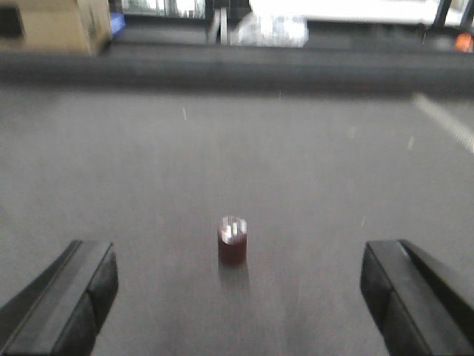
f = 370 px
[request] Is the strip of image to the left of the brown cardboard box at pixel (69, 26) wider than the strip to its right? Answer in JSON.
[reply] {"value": "no"}
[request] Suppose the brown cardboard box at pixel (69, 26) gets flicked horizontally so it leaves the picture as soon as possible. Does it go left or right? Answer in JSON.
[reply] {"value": "left"}
